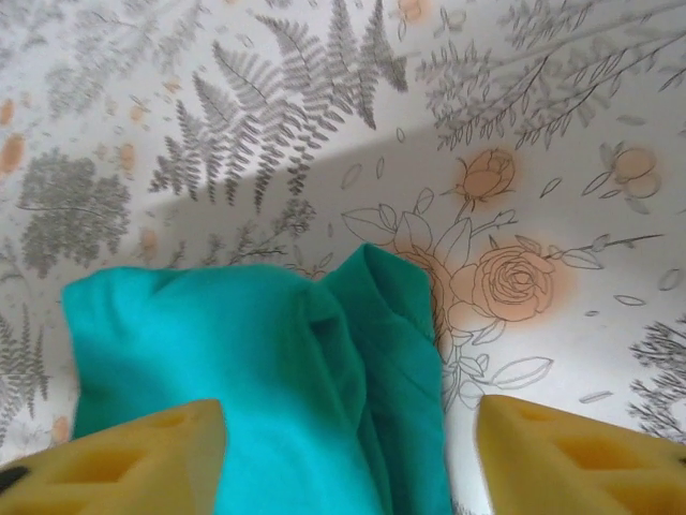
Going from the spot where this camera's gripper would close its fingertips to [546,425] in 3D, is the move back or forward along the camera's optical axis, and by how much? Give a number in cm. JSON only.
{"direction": "back", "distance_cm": 1.9}

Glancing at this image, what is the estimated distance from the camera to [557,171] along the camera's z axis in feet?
0.463

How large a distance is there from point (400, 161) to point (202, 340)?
3.96 inches

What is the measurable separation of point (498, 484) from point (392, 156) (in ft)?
0.405

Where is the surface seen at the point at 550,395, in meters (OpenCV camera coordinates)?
(0.067, 0.045, 0.136)

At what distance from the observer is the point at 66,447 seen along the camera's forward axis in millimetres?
69

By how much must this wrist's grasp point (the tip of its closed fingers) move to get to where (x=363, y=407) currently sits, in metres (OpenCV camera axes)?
(0.004, 0.012, 0.039)

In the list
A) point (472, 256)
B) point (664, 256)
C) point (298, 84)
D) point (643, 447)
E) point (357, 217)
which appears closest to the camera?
point (643, 447)

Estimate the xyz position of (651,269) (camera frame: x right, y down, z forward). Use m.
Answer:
(0.093, 0.004, 0.127)

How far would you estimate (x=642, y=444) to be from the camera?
67 millimetres

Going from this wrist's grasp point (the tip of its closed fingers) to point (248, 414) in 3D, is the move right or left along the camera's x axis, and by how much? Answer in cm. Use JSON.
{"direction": "left", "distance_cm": 3.2}

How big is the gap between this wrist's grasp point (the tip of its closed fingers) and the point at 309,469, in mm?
44

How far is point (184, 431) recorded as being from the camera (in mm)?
74

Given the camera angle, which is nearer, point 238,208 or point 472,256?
point 472,256

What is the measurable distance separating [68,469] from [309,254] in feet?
0.419

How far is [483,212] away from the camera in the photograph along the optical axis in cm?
15.1

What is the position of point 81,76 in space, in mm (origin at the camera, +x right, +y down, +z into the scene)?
(-180, -123, 282)

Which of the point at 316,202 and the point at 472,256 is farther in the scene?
the point at 316,202

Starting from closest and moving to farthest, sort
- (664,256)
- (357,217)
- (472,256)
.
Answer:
(664,256) → (472,256) → (357,217)

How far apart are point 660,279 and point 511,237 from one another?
0.045 meters

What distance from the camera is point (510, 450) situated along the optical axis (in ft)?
0.252

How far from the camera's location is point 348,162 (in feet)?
0.588

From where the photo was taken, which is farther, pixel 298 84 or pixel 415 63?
pixel 298 84

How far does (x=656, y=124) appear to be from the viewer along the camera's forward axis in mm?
129

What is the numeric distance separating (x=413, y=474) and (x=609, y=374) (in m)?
0.069

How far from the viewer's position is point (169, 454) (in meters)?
0.067

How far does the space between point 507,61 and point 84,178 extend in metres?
0.259
